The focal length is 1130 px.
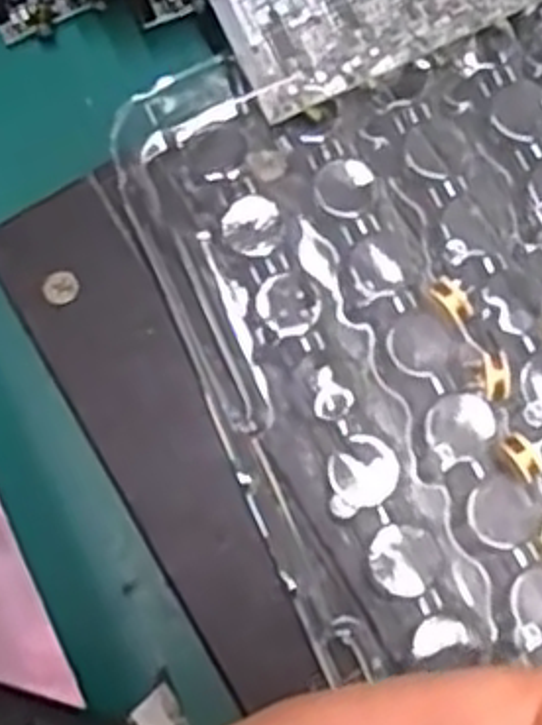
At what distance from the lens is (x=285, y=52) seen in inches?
9.68

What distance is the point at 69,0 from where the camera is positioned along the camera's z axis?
0.274 m

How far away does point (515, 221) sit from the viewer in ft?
0.746

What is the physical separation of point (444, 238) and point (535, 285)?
0.020 meters

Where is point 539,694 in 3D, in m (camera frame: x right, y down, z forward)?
(0.041, 0.050, 0.177)

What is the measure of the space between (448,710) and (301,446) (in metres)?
0.071

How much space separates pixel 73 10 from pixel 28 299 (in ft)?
0.257

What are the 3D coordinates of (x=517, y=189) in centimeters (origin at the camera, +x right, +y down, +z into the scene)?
(5.1, -3.6, 22.9)

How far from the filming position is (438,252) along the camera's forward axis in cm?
22.6

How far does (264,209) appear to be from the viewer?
0.232m

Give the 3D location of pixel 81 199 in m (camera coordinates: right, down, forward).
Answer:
(-0.042, -0.037, 0.252)

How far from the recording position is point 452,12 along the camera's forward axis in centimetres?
24.6

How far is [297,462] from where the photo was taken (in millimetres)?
233

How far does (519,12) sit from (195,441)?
0.392ft

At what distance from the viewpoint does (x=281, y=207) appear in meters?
0.232

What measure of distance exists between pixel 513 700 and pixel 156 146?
0.433 ft

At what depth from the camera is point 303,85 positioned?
245 millimetres

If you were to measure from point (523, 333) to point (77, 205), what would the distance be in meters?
0.101
